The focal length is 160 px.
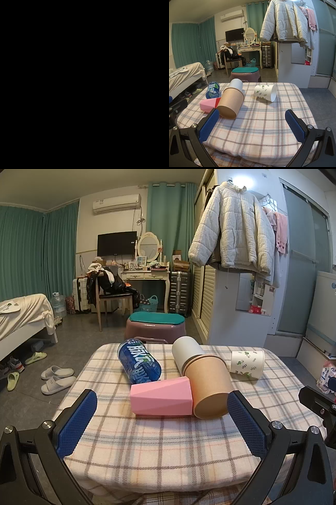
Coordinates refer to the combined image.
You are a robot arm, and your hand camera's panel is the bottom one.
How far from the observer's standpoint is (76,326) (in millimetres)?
2031

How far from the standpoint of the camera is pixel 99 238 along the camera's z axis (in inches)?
90.86

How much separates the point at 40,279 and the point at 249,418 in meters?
4.040

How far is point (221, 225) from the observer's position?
853 millimetres

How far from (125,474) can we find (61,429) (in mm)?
163

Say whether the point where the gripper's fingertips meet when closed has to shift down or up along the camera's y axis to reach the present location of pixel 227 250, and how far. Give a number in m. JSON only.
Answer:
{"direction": "up", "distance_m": 0.609}

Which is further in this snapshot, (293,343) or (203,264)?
(293,343)

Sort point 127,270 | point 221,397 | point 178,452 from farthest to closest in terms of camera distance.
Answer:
point 127,270 > point 221,397 > point 178,452

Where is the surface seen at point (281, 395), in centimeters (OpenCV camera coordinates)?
(27.1, 13.4, 28.8)

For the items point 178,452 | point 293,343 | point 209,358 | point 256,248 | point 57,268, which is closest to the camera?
point 178,452

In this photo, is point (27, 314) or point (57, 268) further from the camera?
point (57, 268)

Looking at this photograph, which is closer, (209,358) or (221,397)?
(221,397)

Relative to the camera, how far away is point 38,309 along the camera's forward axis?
116.6 centimetres

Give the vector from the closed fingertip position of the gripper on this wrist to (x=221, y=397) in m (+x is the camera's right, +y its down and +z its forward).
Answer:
(0.088, 0.049, 0.093)

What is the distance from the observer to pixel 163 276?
226.0 centimetres

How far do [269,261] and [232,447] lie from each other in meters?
1.139

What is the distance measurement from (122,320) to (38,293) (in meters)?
2.313

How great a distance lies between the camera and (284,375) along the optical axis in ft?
1.176

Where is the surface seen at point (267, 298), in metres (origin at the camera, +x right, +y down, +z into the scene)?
(1.001, -0.396, 1.348)

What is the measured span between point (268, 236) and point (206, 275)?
3.336ft

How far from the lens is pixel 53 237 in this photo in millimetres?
2301

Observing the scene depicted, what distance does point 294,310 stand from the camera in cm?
128.1

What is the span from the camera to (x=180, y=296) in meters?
2.380

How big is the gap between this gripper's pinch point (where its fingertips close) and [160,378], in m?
0.228

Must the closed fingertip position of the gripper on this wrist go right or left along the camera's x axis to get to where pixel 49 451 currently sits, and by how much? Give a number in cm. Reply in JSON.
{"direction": "left", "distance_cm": 4.5}

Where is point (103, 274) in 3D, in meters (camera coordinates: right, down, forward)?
(-0.718, -0.721, 1.597)

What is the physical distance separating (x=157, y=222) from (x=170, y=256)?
691mm
